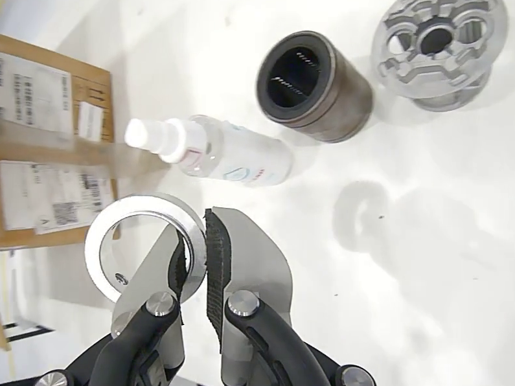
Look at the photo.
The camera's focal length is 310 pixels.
Input: Width of the bottle please. (in cm)
Output: about 3.7 cm
Input: Quick one: depth of the bottle (cm)?
Output: about 18.9 cm
